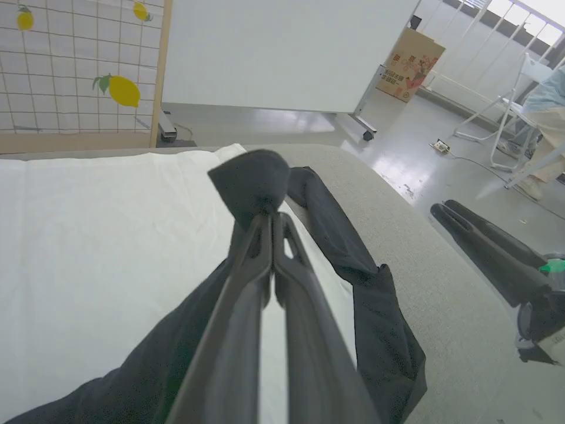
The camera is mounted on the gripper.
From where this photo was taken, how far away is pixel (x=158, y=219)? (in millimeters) It's roughly 315 millimeters from the lens.
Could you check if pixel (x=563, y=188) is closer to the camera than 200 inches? Yes
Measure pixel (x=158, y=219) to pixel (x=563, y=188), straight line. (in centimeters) 353.2 centimeters
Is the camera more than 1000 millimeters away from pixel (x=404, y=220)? No
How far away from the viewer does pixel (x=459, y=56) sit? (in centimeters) 284.0 centimeters, roughly.
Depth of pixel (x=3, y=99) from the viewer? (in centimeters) Around 61.4 centimeters.
